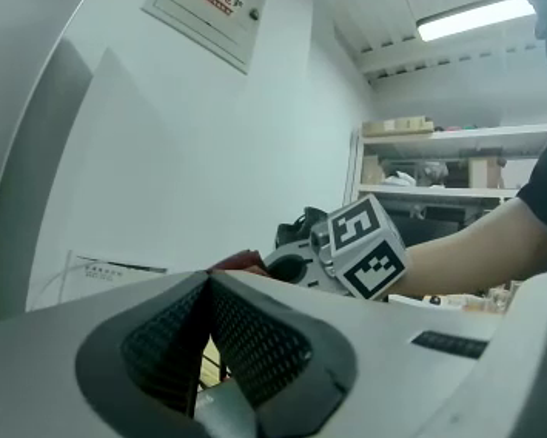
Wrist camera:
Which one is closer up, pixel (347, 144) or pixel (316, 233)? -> Pixel (316, 233)
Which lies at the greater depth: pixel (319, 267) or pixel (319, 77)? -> Pixel (319, 77)
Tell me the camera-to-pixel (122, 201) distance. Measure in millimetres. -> 570 mm
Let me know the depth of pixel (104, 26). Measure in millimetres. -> 483 mm
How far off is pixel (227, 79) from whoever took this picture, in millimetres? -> 738 mm
